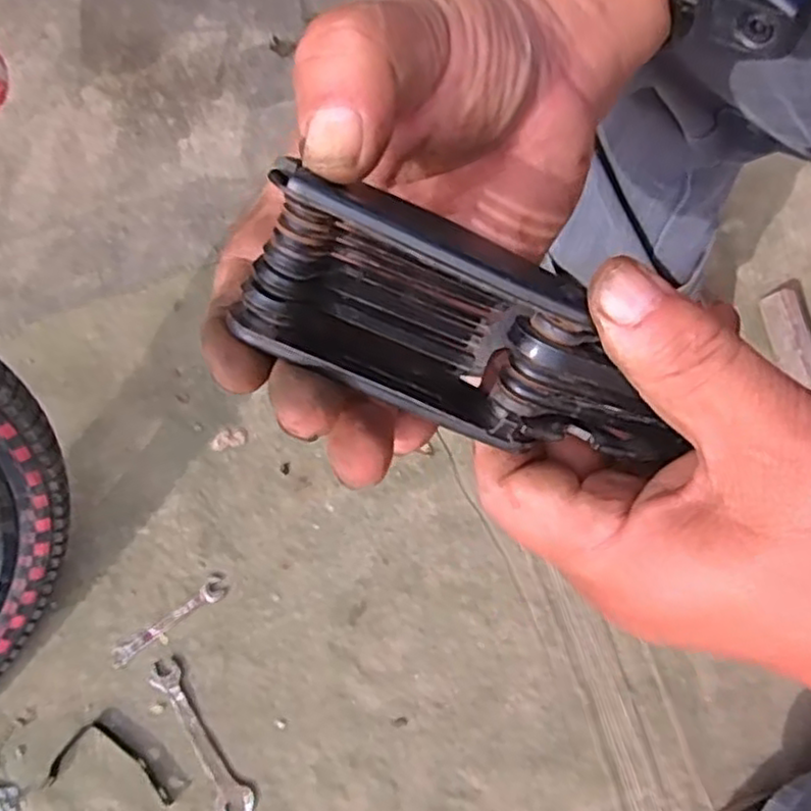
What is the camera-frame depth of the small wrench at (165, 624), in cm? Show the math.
Edge pixels: (113, 665), (227, 580)
Physical size across the view ≈ 13.1 cm
Size in pixels = √((227 − 113)² + (665 − 580)²) = 142 px
Focal length ≈ 710 px
Depth = focal length × physical size / size in pixels = 710 × 13.1 / 142 = 65.5 cm
